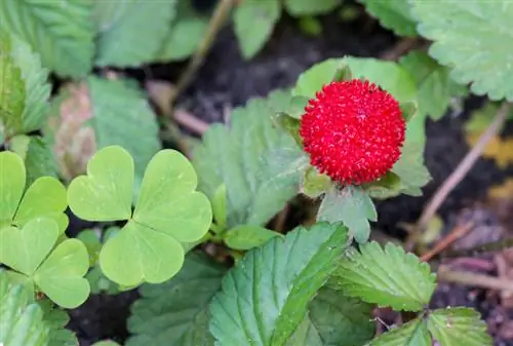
What distance is the clover leaf at <149, 217> from the camera at? Report lengths in mm. Number only. Answer: 149
Looking at this photo, is the dry brown stick at <462, 169> or the light green leaf at <275, 286> farther from where the picture was taken? Answer: dry brown stick
Give the depth of point <258, 70> relative to the camera. Report lengths in mm. Number only. Answer: 213
How far back from the red berry at <353, 131> is the thin twig at <447, 240> along the optical axis? Report lengths in mm. Number only. Answer: 36
the depth at point <221, 184>? Report lengths in mm. Number only. Answer: 168
the camera and point <343, 88> less than 340 millimeters apart? Reply YES or NO. Answer: YES
What's the as-the-crow-flies distance from the dry brown stick at <462, 169> to the clover leaf at <149, 217>? Report lengths in mm. Number only. Answer: 56
Please determine how far apart the thin twig at <447, 240> and point <258, 70> are. Report lengths in mm. Number only. Answer: 50
